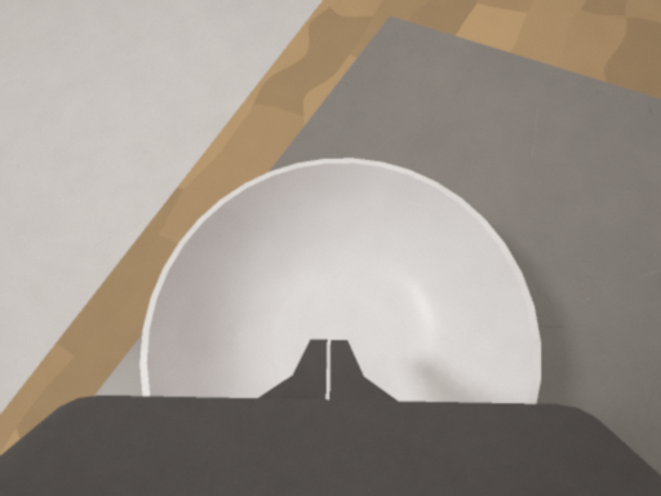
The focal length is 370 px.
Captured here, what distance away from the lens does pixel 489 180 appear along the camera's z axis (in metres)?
0.24

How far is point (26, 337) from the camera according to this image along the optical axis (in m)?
1.01

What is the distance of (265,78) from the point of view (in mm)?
295

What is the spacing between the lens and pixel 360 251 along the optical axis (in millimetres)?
216

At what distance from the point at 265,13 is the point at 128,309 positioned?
5.289 ft

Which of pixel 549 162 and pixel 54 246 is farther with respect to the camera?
pixel 54 246

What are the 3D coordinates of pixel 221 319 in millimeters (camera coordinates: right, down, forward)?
(-58, 38, 197)

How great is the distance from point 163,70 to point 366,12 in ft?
4.47

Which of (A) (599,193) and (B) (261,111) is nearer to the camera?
(A) (599,193)

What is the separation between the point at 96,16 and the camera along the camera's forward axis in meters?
1.58

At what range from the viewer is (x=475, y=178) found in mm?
238

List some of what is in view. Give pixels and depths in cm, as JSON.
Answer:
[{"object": "bowl", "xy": [342, 280], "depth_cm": 21.3}]

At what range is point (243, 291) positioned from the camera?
20.6 cm

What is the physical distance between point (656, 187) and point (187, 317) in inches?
11.12

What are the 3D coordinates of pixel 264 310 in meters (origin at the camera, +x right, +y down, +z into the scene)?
(-0.038, 0.035, 0.209)

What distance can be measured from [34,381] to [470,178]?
0.29 m

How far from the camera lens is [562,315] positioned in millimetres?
199

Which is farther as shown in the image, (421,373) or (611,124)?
(611,124)
